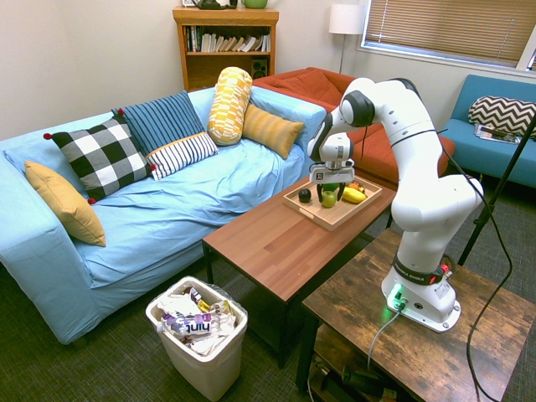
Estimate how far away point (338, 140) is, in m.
1.295
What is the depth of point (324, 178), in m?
1.454
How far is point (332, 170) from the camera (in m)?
1.433
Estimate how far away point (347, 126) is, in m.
1.117
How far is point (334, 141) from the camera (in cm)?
128.9
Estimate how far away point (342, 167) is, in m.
1.437
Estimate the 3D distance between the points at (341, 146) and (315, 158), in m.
0.108
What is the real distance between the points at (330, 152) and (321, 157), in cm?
4.1
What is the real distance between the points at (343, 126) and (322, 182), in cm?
37.6
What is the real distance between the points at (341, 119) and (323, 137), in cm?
10.8
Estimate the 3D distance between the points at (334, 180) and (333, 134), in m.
0.330
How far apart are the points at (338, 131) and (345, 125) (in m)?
0.038
